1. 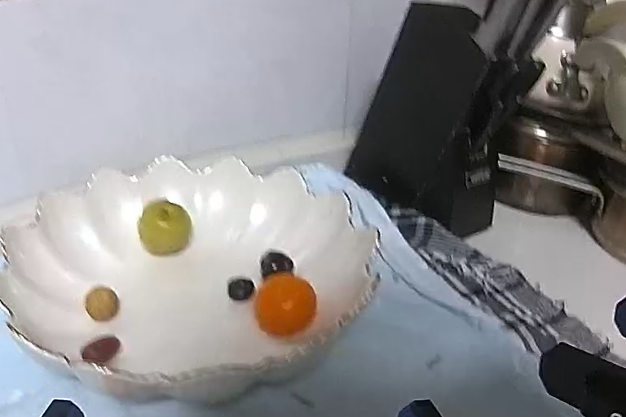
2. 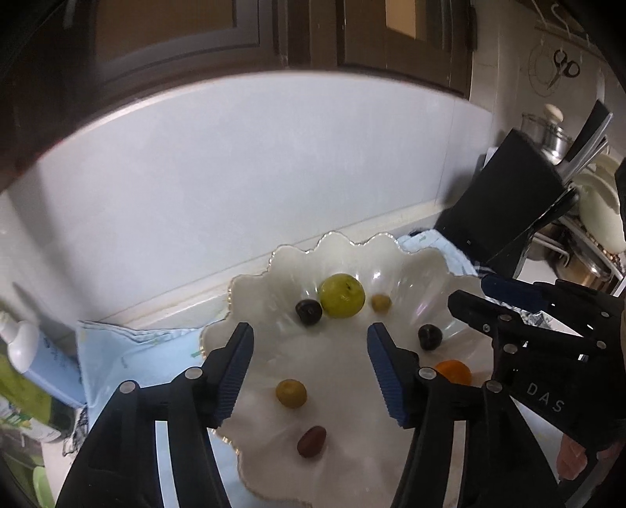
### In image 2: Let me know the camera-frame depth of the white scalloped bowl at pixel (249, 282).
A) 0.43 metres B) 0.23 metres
B

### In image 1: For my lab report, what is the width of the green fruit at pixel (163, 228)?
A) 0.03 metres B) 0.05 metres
B

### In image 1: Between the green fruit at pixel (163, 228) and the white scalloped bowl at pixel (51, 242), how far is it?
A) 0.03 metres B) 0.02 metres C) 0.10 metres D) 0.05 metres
C

